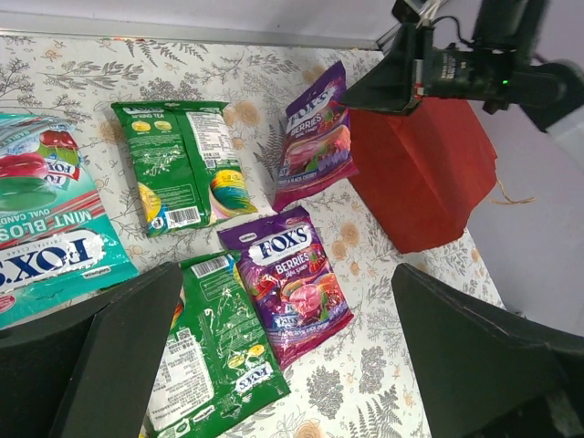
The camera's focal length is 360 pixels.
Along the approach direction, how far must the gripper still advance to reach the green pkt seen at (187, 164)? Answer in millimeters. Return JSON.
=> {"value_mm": 218}
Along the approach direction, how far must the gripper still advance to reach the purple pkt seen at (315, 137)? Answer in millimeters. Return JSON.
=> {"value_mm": 293}
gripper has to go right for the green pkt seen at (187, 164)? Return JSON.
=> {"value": false}
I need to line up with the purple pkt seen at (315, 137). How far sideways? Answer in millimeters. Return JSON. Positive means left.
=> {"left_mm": -30}
